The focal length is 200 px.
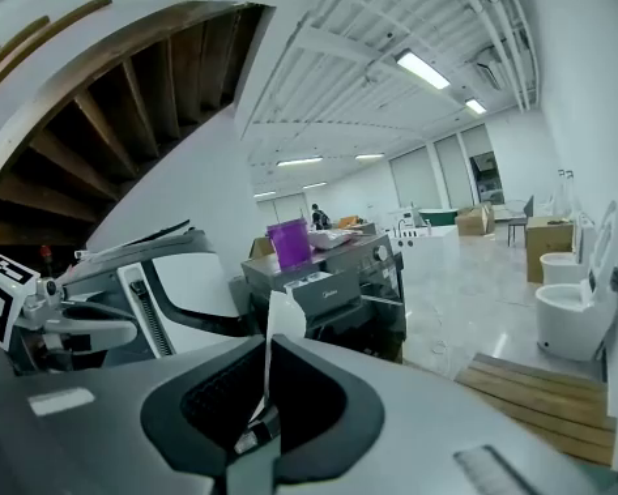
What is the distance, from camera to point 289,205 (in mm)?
5386

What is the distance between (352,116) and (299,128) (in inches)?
39.28

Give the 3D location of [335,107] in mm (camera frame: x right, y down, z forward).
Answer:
(480, -2178, 2735)

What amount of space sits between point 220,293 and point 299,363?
72.0cm

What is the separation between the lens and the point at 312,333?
54.3cm

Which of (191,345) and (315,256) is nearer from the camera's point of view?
(191,345)

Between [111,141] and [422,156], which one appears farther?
[422,156]

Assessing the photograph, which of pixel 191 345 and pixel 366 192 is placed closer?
pixel 191 345

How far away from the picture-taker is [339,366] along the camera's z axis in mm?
70

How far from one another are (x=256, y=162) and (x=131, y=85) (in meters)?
3.736

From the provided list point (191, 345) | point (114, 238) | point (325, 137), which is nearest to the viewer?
point (191, 345)

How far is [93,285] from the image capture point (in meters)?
0.371

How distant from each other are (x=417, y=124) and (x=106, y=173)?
18.279 ft

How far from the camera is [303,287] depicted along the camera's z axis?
526 millimetres

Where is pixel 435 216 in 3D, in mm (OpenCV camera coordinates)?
(3392, -796, 4935)

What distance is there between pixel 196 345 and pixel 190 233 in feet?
1.459

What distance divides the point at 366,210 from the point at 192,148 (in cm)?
529.1

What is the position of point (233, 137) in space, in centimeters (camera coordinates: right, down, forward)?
(-81.7, -124.1, 191.9)

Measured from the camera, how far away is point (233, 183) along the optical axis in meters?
1.946

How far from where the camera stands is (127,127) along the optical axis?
33.50 inches

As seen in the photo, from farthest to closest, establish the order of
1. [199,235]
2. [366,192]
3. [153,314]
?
[366,192] → [199,235] → [153,314]

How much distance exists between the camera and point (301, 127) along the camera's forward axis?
3.077 meters

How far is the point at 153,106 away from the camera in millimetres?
953
